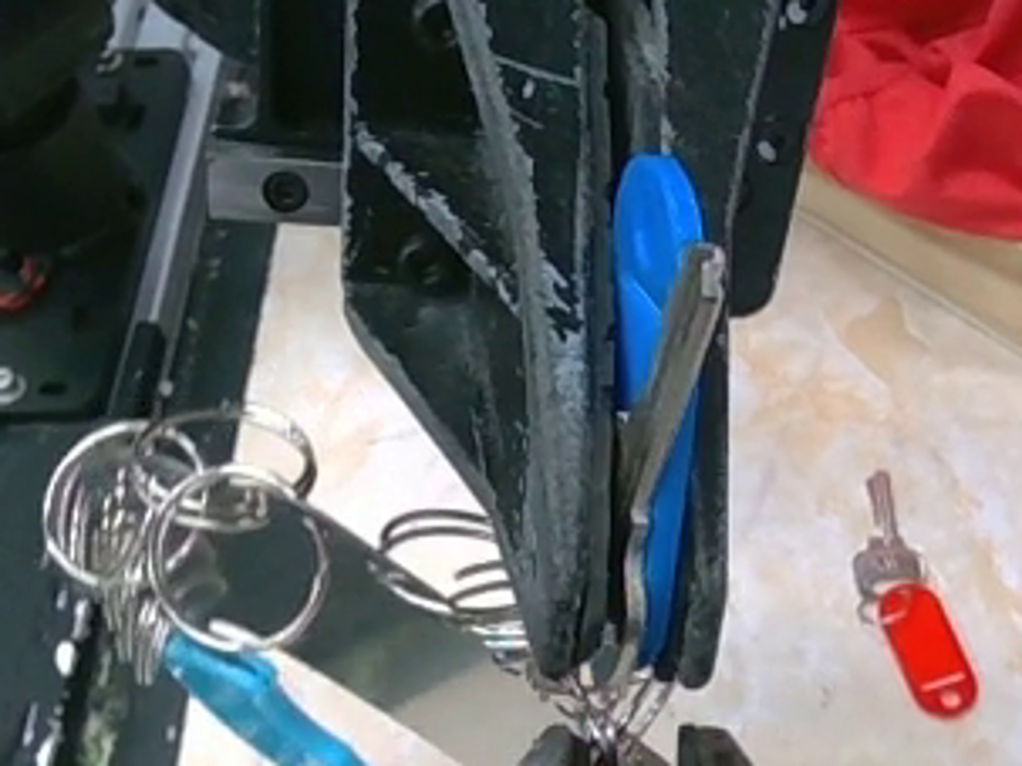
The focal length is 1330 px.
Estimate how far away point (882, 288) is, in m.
0.517
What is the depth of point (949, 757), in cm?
42.2
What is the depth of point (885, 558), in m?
0.457
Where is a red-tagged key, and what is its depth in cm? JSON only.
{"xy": [912, 612], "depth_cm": 44.4}
